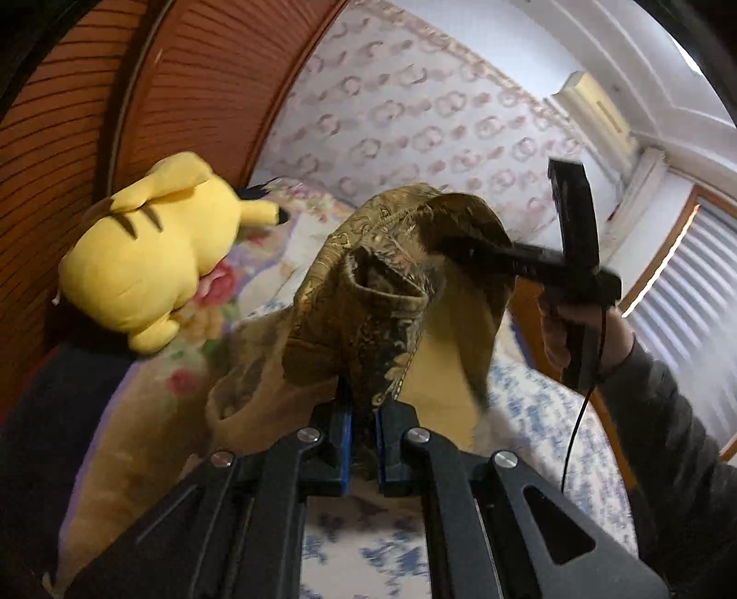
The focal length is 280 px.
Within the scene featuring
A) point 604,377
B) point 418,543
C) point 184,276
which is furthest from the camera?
point 184,276

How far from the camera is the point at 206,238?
16.44 inches

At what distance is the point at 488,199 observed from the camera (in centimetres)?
186.0

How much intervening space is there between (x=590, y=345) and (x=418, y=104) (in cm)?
188.9

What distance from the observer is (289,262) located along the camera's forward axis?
25.89 inches

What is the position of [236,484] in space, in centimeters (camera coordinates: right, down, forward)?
(-3.4, 4.7, 5.8)

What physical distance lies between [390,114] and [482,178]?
798mm

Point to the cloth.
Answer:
[368, 295]

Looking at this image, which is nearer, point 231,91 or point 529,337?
point 231,91

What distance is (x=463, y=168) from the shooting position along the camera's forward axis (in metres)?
1.755

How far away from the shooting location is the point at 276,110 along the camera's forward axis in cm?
81.3

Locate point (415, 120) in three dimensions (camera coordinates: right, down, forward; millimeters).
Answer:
(329, -1237, 1574)

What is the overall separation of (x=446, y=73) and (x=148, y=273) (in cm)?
201.0

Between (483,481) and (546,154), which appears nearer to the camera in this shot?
(483,481)

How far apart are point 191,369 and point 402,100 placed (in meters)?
1.904

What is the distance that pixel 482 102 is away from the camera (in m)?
1.440

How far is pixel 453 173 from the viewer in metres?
1.780

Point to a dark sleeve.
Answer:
(663,414)

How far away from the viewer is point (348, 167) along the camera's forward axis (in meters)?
1.777
